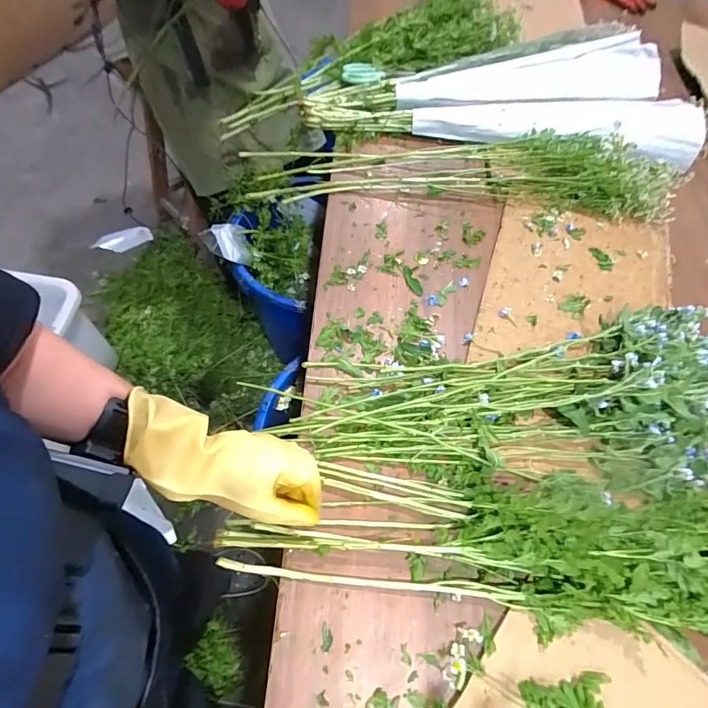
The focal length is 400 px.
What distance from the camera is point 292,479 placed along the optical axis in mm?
409

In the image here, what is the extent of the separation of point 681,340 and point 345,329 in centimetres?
51.7

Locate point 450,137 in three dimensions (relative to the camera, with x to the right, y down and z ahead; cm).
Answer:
(20.3, -45.6, 84.1)

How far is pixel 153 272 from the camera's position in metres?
1.49

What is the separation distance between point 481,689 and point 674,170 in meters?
0.90

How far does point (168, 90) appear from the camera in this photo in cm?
100.4

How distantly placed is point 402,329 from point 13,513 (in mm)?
507

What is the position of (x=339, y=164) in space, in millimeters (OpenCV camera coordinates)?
(-29, -378, 798)

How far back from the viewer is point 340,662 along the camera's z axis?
0.43 metres

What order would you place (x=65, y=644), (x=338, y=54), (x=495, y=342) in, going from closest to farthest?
(x=65, y=644) < (x=495, y=342) < (x=338, y=54)

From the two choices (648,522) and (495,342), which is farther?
(495,342)

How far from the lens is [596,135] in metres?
0.79

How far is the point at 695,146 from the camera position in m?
0.82

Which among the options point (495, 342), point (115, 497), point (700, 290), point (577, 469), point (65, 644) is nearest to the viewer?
point (65, 644)

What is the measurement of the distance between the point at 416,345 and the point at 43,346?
0.45 m

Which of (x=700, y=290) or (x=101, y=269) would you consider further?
(x=101, y=269)

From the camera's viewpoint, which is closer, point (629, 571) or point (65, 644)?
point (65, 644)

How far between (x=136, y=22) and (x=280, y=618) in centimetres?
123.6

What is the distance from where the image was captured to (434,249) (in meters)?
0.71

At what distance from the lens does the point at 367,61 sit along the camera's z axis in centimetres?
93.4

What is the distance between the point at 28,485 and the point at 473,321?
1.875 feet

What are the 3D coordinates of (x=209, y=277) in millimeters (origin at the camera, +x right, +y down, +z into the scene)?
(-525, -275, 1447)

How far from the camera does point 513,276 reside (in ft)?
2.23
